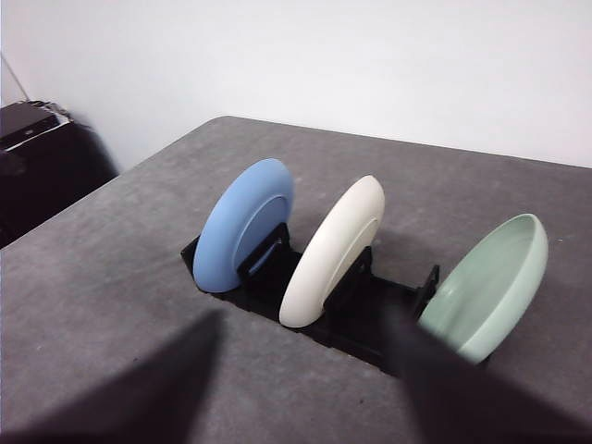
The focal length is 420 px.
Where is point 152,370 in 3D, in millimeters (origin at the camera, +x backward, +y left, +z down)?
(-87, 31, 31)

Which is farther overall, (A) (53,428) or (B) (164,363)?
(B) (164,363)

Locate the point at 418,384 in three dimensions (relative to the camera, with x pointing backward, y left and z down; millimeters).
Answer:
(-95, -26, 37)

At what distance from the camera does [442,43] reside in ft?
2.304

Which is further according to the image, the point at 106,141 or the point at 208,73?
the point at 106,141

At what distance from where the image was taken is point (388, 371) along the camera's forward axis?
0.464 m

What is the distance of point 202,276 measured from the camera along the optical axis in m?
0.510

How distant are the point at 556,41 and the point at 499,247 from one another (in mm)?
358

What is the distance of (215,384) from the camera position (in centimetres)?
49.9

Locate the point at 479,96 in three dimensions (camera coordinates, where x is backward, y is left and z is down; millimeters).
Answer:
(-719, -300, -213)

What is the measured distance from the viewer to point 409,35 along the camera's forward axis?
728 millimetres

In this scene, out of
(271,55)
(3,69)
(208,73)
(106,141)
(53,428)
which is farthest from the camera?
(3,69)

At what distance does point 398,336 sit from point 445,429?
27mm

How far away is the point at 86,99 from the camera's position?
1.611 meters

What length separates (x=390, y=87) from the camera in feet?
2.652

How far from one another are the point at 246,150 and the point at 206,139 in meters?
0.150

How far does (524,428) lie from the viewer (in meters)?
0.067

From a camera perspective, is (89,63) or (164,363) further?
(89,63)

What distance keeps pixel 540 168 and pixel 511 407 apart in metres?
0.729

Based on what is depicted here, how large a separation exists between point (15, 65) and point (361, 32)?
174.4 centimetres

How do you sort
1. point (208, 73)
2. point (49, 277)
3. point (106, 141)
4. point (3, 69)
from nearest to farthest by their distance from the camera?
point (49, 277) → point (208, 73) → point (106, 141) → point (3, 69)

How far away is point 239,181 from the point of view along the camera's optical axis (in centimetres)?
48.0
